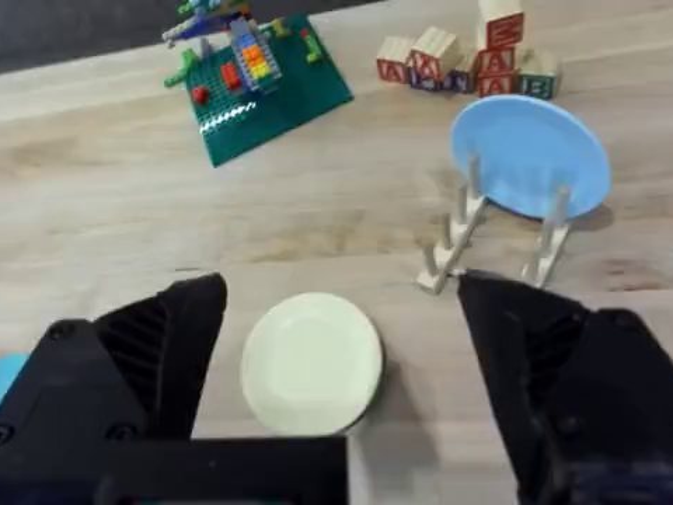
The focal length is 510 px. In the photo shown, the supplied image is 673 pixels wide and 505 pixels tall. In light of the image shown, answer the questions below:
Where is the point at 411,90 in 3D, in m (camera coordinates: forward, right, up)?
(0.505, 0.074, 0.161)

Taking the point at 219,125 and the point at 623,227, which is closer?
the point at 623,227

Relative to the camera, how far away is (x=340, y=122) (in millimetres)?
510

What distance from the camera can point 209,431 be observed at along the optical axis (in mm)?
410

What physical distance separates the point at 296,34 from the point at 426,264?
13.27 inches

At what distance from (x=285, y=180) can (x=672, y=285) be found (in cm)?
33.1

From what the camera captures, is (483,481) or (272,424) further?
(272,424)

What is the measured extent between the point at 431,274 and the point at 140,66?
46.3 cm

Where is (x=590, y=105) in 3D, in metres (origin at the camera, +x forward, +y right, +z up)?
(0.446, 0.223, 0.129)

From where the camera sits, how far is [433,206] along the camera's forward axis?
44.2cm

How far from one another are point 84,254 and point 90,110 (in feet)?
0.667

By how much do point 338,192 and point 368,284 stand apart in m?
0.097

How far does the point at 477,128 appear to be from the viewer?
36.4cm

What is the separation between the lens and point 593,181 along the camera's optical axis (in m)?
0.342

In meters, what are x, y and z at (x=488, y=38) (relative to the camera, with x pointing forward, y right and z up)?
(0.414, 0.124, 0.174)

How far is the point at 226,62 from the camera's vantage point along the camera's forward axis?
1.917 ft

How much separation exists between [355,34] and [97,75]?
33.3 centimetres

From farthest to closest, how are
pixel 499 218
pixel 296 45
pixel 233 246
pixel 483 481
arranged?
pixel 296 45 → pixel 233 246 → pixel 499 218 → pixel 483 481

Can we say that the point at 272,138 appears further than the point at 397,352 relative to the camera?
Yes

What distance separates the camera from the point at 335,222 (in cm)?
46.1

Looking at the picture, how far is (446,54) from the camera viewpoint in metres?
0.443

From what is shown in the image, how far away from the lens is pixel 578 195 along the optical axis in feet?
1.182

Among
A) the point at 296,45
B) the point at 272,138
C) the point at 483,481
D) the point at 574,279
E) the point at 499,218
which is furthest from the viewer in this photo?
the point at 296,45
